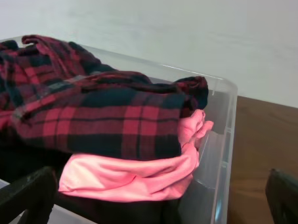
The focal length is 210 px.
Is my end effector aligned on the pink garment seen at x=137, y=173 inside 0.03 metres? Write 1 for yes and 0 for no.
0
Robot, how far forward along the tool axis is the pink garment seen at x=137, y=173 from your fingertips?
6.9 centimetres.
